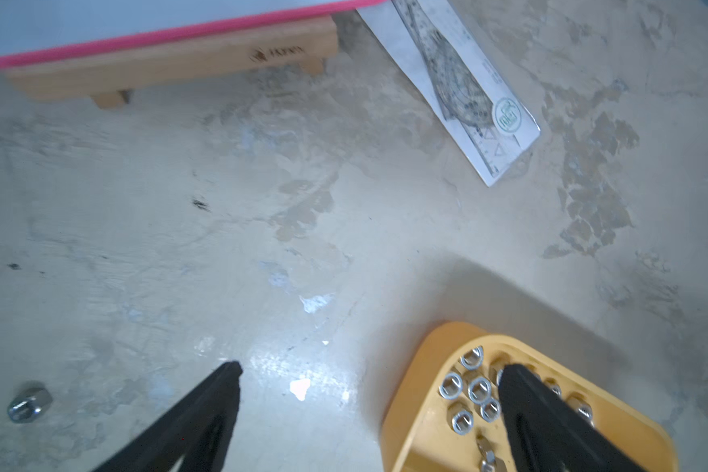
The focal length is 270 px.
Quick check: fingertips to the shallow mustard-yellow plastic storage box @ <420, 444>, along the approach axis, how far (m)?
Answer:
0.074 m or so.
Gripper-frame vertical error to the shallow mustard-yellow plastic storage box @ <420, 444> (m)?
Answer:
Go 0.196 m down.
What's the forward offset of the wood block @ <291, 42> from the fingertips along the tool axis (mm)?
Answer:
The wood block @ <291, 42>: 147 mm.
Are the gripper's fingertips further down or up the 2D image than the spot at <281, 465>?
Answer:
The gripper's fingertips are further up in the 2D image.
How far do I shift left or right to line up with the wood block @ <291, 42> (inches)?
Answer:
Looks like 2.2 in to the left.
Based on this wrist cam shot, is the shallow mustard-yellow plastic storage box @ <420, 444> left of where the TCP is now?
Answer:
No.
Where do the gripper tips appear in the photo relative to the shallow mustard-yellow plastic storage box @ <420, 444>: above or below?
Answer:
The gripper tips appear above the shallow mustard-yellow plastic storage box @ <420, 444> in the photo.
